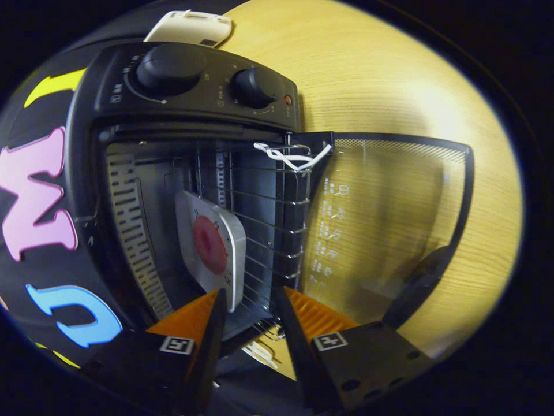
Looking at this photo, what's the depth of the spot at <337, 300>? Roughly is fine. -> ~0.16 m
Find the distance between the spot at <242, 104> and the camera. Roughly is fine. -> ~0.10 m
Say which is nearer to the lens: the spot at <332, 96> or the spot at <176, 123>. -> the spot at <176, 123>
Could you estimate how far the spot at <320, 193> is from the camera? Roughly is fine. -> ~0.15 m
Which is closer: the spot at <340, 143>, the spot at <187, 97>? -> the spot at <187, 97>
